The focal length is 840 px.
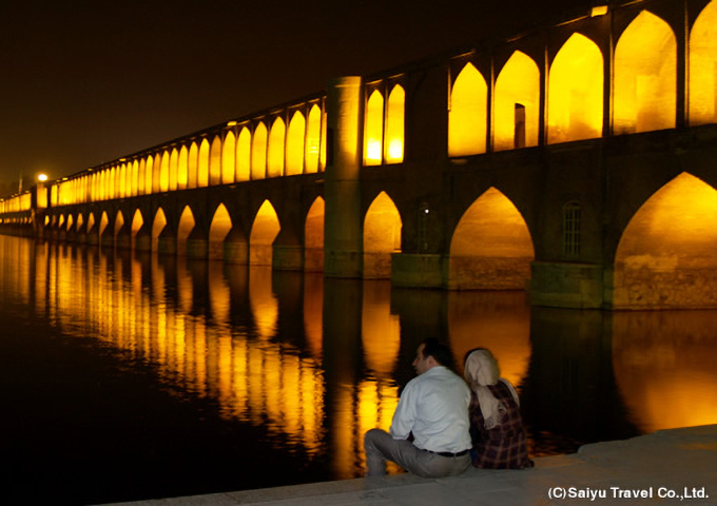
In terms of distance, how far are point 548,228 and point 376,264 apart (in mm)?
7651

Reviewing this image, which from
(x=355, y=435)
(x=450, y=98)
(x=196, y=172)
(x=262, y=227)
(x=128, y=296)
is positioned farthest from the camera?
(x=196, y=172)

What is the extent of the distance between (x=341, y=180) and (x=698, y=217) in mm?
10660

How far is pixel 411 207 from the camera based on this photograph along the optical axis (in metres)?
20.2

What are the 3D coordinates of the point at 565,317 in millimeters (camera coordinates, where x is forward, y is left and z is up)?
(13562, -3346, -1047)

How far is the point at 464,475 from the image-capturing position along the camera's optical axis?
403 cm

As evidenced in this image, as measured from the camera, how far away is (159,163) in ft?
141

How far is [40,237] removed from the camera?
76688 millimetres

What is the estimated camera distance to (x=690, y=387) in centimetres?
783

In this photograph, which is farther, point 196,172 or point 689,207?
point 196,172

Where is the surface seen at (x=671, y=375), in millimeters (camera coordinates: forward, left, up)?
(8469, -3152, -1239)

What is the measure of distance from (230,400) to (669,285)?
10134 millimetres

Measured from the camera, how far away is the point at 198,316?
1292 cm

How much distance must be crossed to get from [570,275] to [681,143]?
3028mm

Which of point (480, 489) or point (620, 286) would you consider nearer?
point (480, 489)

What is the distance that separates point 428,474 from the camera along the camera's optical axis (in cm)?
394

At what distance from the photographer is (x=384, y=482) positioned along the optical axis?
3953 mm

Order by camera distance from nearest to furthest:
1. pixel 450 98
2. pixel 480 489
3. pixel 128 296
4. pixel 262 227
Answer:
pixel 480 489 → pixel 128 296 → pixel 450 98 → pixel 262 227

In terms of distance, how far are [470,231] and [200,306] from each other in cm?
694

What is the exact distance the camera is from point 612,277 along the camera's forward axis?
14.4 metres

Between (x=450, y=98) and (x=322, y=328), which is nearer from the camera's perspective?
(x=322, y=328)

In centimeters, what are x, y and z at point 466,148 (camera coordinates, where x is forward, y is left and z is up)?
(1909, -246, 239)

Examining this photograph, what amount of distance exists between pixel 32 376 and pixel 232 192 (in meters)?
23.8
